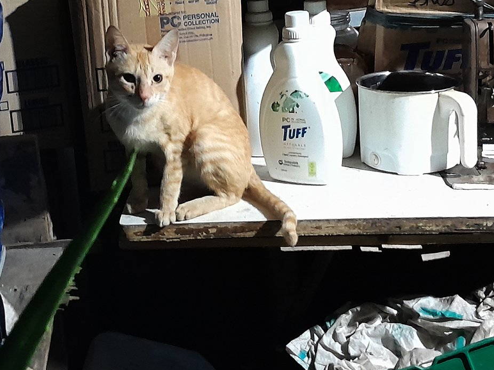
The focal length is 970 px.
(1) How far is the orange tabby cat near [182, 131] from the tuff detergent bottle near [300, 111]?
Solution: 0.17 meters
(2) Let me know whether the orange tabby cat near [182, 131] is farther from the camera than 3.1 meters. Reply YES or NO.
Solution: NO
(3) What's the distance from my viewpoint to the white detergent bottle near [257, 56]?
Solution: 1.56 meters
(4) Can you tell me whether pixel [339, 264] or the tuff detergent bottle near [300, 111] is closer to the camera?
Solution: The tuff detergent bottle near [300, 111]
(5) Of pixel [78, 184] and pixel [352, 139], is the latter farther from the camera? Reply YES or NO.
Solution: NO
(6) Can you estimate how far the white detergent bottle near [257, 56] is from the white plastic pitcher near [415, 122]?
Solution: 0.28 meters
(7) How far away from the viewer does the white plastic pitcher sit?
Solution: 1.42 meters
